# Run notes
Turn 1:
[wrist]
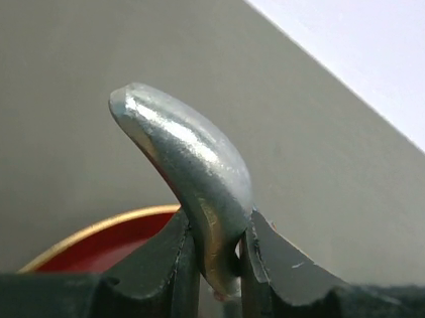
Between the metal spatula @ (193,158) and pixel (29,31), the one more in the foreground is the metal spatula @ (193,158).
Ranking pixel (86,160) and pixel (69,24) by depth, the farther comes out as pixel (69,24).
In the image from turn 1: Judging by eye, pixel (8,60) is 230 mm from the camera.
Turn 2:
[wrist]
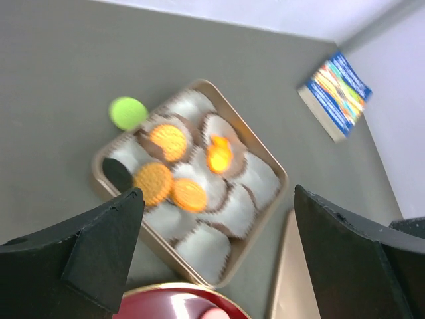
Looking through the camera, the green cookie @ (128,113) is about 322 mm away.
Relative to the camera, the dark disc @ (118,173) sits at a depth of 276 mm.
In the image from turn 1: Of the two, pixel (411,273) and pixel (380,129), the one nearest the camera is pixel (411,273).
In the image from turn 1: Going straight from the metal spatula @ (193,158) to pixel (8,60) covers 188 mm.
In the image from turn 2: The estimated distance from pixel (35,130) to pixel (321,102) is 474 mm.
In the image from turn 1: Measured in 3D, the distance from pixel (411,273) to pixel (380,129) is 220 mm.
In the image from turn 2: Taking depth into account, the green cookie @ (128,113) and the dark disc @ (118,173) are 85 mm apart.
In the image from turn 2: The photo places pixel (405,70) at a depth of 579 mm.
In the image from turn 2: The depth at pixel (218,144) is 354 mm.
